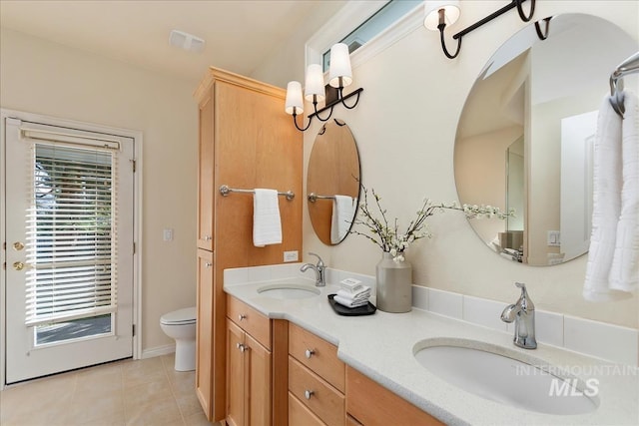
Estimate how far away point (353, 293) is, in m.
1.28
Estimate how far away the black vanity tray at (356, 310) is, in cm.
122.7
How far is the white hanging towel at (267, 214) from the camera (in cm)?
182.1
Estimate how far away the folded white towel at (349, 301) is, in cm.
127.1
